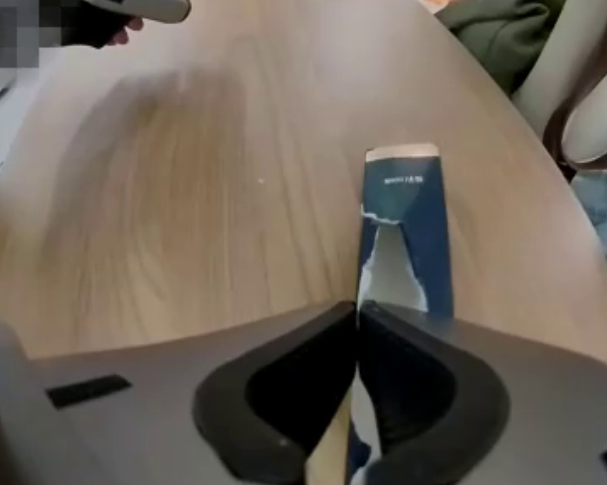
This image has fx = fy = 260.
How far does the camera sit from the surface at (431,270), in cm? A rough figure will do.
11

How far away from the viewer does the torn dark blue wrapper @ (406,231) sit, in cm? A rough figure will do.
11

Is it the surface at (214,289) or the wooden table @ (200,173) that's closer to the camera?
surface at (214,289)

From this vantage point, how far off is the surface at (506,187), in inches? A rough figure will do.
5

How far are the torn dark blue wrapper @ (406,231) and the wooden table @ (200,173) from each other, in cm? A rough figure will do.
13

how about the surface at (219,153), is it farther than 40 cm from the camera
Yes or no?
no

